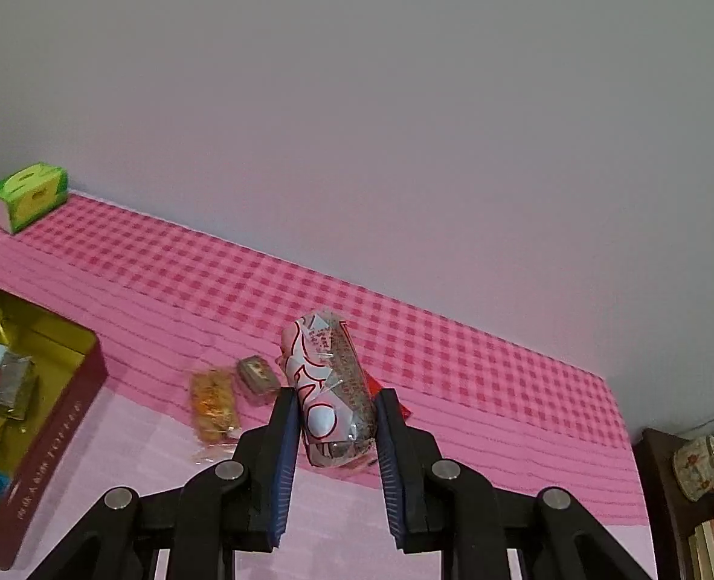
Estimate, in the real 3D scene, the distance from the surface at (549,396) to the surface at (609,429). Report lengths in centimetres. Answer in JSON.
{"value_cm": 13.3}
Is the surface at (521,102) nearer to the point the photo was taken from than the surface at (63,530)? Answer in JSON.
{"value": false}
Estimate the camera's range to the surface at (425,510). Report lengths in centimetres. Answer in JSON.
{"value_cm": 6.9}
Would you say the surface at (218,388) or the surface at (143,167) is farther from the camera? Answer in JSON.
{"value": "surface at (143,167)"}
I'd like the distance from the camera to the surface at (609,429). Report lengths in centimetres. Answer in JSON.
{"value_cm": 45.5}
So how far away from us is the surface at (549,396) in this picture? Report lengths in centimetres. Answer in JSON.
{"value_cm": 47.6}
